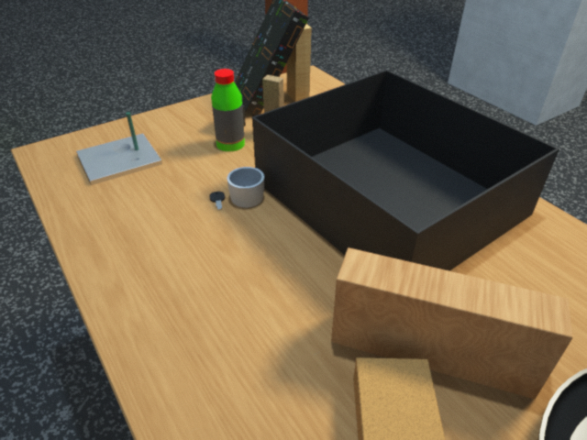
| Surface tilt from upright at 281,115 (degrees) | 0 |
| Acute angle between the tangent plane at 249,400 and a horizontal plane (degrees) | 0 |
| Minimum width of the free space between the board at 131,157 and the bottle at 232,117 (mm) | 100 |
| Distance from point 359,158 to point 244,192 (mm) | 226 |
